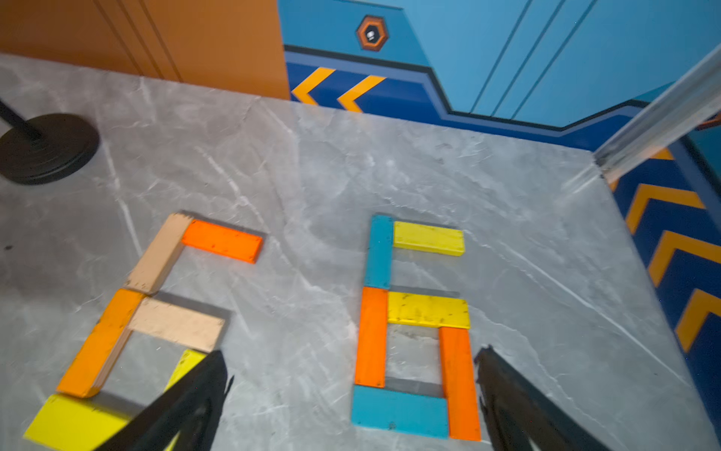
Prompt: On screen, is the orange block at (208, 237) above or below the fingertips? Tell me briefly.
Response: The orange block at (208, 237) appears above the fingertips in the picture.

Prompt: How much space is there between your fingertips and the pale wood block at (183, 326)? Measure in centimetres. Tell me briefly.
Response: I'd put it at 23.9 cm.

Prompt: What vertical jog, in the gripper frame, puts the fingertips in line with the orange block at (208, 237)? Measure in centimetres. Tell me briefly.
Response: The gripper should go 6.3 cm down.

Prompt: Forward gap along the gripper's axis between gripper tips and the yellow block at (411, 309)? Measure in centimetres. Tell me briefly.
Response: Roughly 14.8 cm ahead of the tips.

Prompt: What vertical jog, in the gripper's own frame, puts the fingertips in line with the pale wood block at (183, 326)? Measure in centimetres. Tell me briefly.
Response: Shift 11.5 cm down.

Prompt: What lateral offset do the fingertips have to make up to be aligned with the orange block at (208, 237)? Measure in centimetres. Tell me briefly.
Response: Probably 17.3 cm left.

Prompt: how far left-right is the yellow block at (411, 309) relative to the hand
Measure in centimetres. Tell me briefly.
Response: Just about 6.3 cm right.

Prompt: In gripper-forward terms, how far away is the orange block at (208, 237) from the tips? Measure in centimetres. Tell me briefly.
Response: That'd be 19.7 cm.

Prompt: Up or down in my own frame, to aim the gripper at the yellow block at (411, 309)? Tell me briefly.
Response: Move the gripper down.

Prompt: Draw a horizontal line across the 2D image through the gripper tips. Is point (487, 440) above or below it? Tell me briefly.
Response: In the 2D image, point (487, 440) is below the gripper tips.

